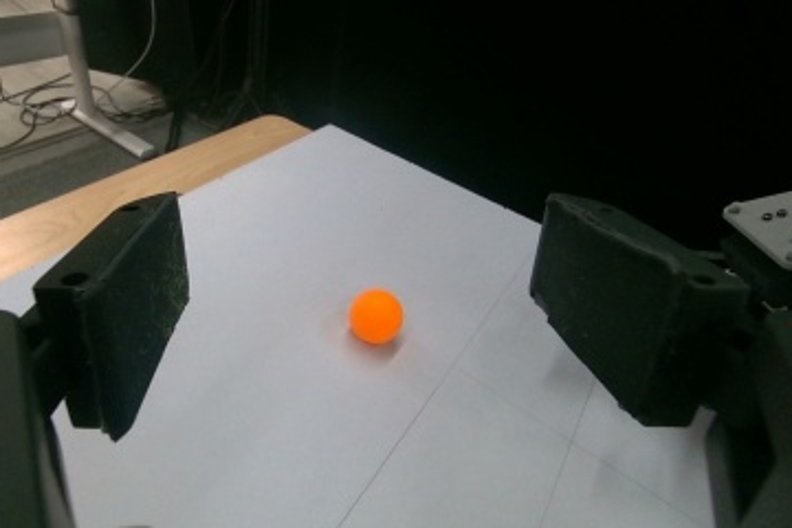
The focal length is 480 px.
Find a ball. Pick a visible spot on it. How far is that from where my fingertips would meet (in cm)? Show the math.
Where the fingertips would meet: at (350, 243), depth ≈ 10.8 cm
Ball: at (377, 317), depth ≈ 34.1 cm
Forward = object depth - fingertip depth = 34.1 - 10.8 = 23.3 cm
Right of the fingertips ≈ 2.9 cm
Down from the fingertips ≈ 4.3 cm
Total distance = √(forward² + right² + down²) = √(23.3² + 2.9² + 4.3²) = 23.9 cm
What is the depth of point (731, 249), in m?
0.308
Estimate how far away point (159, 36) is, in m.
1.760
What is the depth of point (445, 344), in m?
0.376
